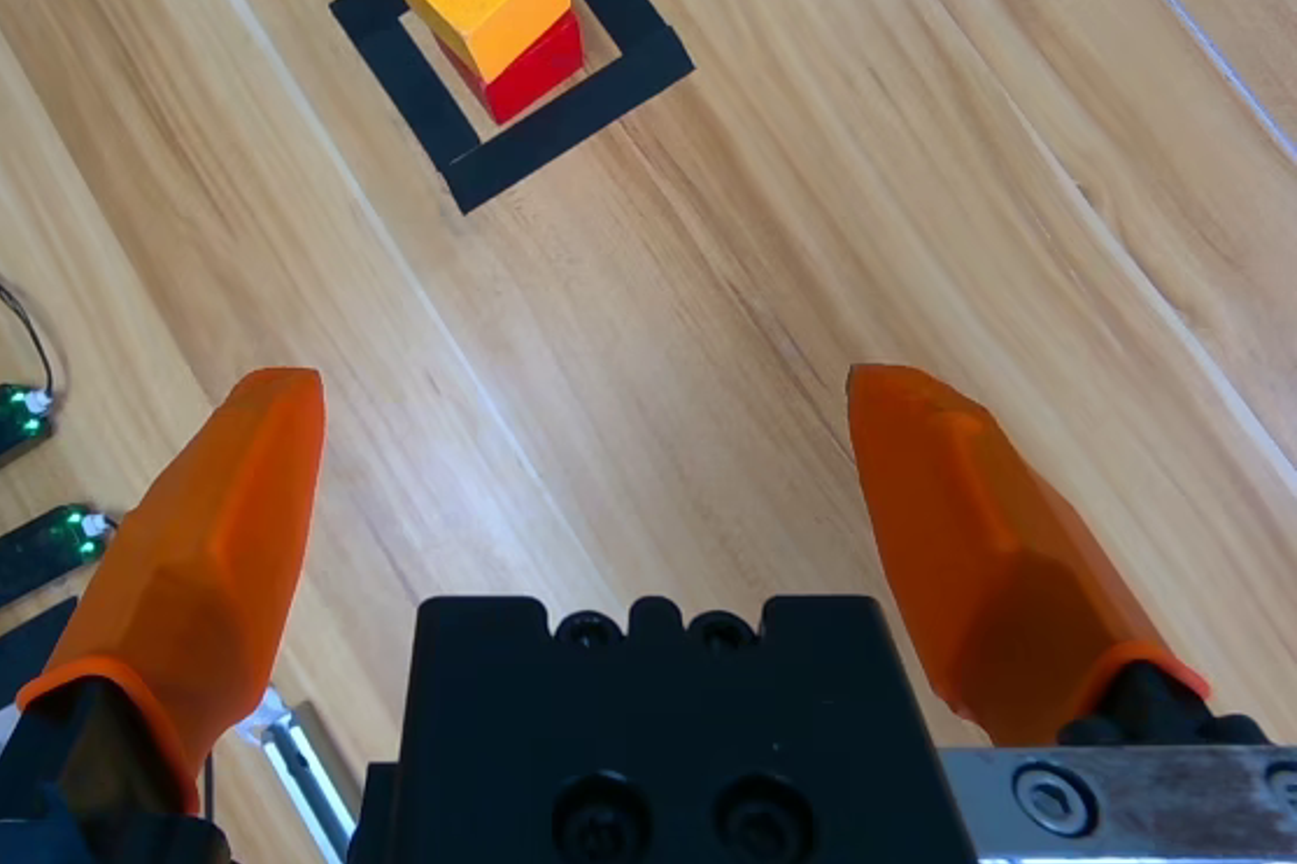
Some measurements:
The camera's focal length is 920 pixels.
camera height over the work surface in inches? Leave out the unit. 13.0
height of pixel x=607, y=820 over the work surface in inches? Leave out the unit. 10.2
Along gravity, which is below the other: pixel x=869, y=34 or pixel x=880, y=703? pixel x=869, y=34
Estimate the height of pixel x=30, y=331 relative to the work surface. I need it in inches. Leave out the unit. 0.0
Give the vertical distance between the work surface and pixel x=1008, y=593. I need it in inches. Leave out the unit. 8.7
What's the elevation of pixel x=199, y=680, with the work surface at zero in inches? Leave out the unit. 9.2
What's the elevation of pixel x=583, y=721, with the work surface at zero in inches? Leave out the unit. 10.1
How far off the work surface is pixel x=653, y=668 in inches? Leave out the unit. 9.9
